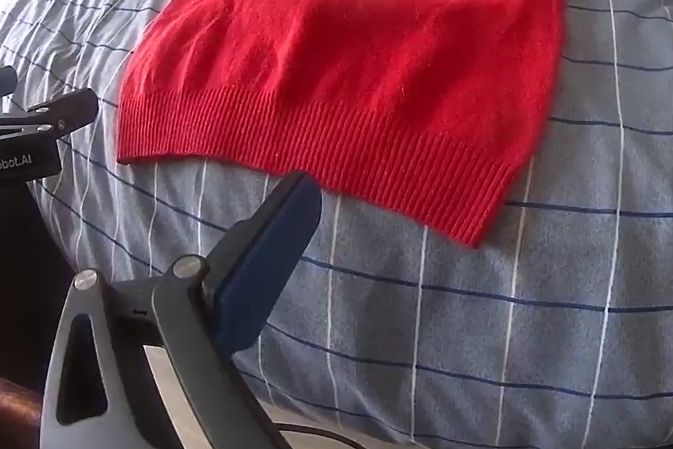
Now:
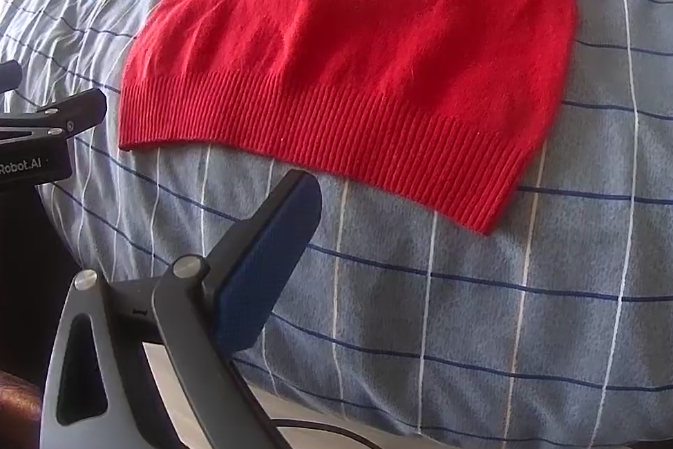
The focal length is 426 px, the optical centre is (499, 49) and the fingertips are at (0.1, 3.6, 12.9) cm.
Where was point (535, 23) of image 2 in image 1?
[524, 40]
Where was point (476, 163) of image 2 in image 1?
[465, 178]
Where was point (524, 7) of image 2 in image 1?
[512, 24]
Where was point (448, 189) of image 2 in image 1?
[438, 203]
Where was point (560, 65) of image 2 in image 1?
[547, 81]
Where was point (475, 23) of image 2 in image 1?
[465, 40]
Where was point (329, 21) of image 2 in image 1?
[321, 39]
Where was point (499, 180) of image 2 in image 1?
[487, 195]
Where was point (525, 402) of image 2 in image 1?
[516, 410]
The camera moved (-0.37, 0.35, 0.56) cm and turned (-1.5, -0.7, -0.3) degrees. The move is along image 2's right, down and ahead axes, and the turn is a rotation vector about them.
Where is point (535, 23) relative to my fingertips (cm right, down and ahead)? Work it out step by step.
In image 1: (524, 40)
Lens distortion: small
Without the rotation = (524, 40) rotated by (1.5, 0.7, 0.3) degrees = (529, 29)
Parallax in x = 529 - 535 = -6 px, too small to triangulate
Depth by eye: about 26.6 cm
Right of the camera = (x - centre x) * depth / focal length = (535 - 499) * 26.6 / 426 = 2.2 cm
Down from the camera = (y - centre y) * depth / focal length = (23 - 49) * 26.6 / 426 = -1.6 cm
From the fingertips = (right, down, depth) - fingertips = (2.2, -1.6, 26.6) - (0.1, 3.6, 12.9) = (2.1, -5.2, 13.7) cm
If I closed now, would that point be between the fingertips? no
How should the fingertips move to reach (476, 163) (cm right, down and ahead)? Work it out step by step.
In image 1: (465, 178)
Lens distortion: small
Without the rotation = (465, 178) rotated by (1.5, 0.7, 0.3) degrees = (470, 166)
Parallax in x = 470 - 476 = -6 px, too small to triangulate
Depth by eye: about 20.4 cm
Right of the camera = (x - centre x) * depth / focal length = (476 - 499) * 20.4 / 426 = -1.1 cm
Down from the camera = (y - centre y) * depth / focal length = (163 - 49) * 20.4 / 426 = 5.5 cm
From the fingertips = (right, down, depth) - fingertips = (-1.1, 5.5, 20.4) - (0.1, 3.6, 12.9) = (-1.2, 1.9, 7.5) cm
If I closed now, would that point be between the fingertips? no
